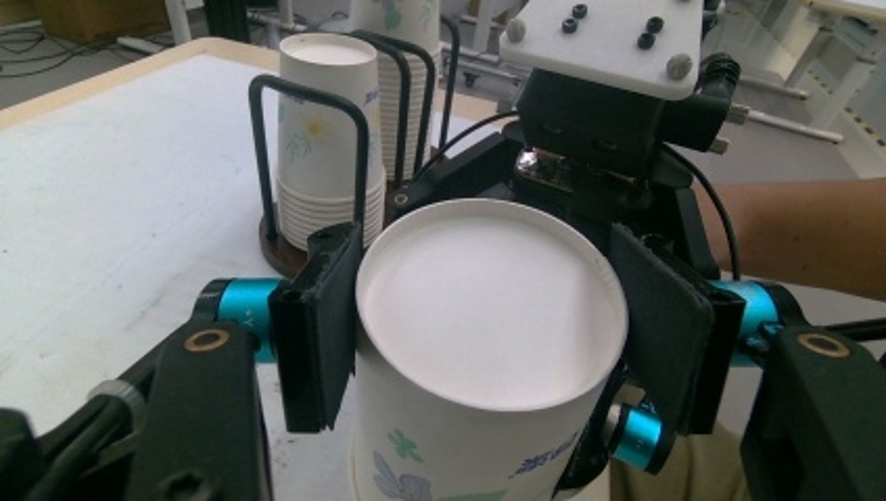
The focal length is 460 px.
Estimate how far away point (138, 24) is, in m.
2.152
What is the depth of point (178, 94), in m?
0.476
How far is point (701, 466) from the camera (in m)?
0.326
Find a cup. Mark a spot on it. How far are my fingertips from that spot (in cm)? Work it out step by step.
Where the fingertips would meet: pixel (481, 280), depth ≈ 11.4 cm
Cup: pixel (492, 314), depth ≈ 8.8 cm
Ahead = object depth − fingertip depth = 8.8 − 11.4 = -2.6 cm
Right of the fingertips ≈ 0.0 cm
Down from the fingertips ≈ 0.5 cm
Distance = √(ahead² + right² + down²) = √((-2.6)² + 0.0² + 0.5²) = 2.6 cm
